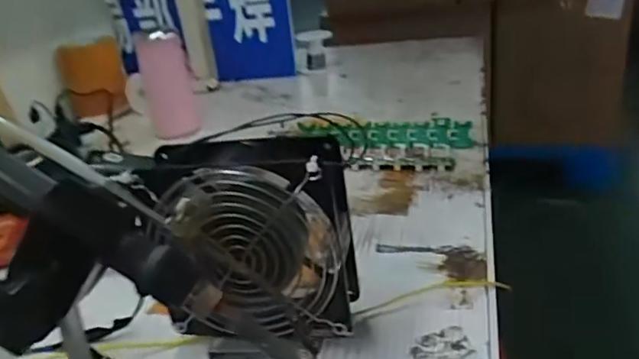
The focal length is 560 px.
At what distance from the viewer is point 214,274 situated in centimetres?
33.4

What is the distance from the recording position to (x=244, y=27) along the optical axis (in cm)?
89.8

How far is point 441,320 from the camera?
0.361m

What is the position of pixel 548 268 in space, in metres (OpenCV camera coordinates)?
(0.684, 0.266, 1.680)

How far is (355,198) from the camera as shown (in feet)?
1.694

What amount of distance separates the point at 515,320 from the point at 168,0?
1.263m

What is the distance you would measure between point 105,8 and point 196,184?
72.3 centimetres

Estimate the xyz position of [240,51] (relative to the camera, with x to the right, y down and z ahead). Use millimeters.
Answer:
(-129, -209, 916)

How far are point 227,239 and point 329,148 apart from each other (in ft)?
0.258

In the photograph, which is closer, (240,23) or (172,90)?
(172,90)

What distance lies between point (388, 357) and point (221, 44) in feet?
2.273

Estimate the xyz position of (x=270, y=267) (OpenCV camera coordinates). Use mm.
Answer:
(-28, 51, 325)

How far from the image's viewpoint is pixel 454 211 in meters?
0.481

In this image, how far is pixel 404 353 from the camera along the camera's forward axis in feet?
1.113

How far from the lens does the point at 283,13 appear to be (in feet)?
2.782

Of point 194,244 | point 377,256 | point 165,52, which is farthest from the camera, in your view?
point 165,52

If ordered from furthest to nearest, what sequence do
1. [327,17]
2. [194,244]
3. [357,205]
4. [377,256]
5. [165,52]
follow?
[327,17] → [165,52] → [357,205] → [377,256] → [194,244]

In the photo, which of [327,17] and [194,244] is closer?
[194,244]

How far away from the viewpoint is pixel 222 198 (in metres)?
0.309

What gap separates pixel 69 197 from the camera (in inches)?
8.20

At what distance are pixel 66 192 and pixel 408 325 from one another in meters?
0.231

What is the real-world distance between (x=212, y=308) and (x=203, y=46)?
2.465ft

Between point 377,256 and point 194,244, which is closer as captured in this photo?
point 194,244
